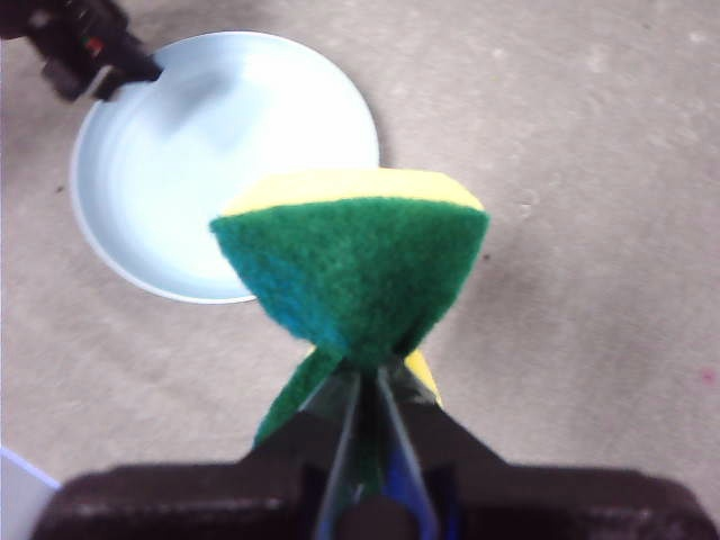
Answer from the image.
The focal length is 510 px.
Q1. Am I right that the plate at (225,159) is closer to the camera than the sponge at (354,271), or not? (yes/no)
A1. No.

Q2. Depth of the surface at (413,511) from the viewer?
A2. 7.8 cm.

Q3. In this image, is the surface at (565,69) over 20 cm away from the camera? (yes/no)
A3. Yes.

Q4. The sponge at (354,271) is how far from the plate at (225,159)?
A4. 27.4 cm.

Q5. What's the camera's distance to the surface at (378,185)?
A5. 13.4 cm.

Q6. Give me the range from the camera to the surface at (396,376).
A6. 11.6 cm.

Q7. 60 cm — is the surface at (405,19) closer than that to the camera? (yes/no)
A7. Yes.

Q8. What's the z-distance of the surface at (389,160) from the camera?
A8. 37.1 cm.

